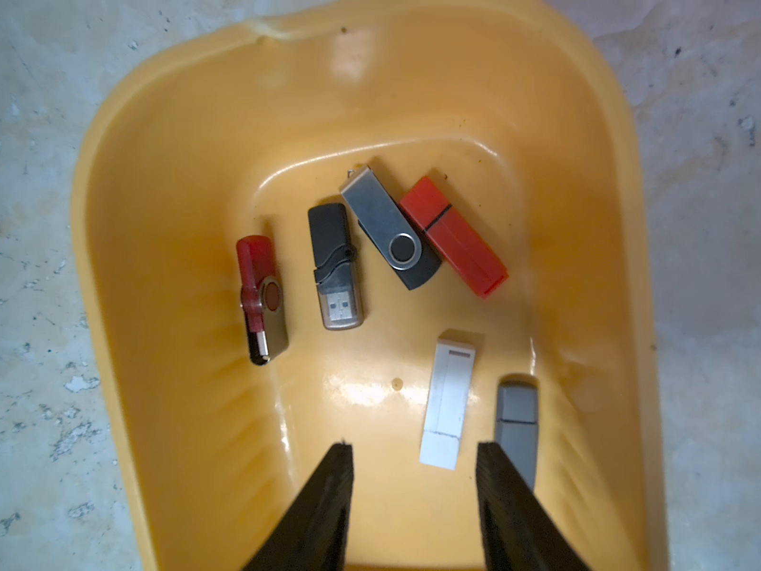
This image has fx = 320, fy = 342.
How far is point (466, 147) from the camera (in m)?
0.139
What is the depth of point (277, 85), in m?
0.102
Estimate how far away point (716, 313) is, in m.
0.137
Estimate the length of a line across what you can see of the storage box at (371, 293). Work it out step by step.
Actual size ≈ 16.1 cm
Opposite edges: (86, 311), (649, 277)
Size in the image = sqrt((649 - 86)^2 + (311 - 277)^2) = 564 px
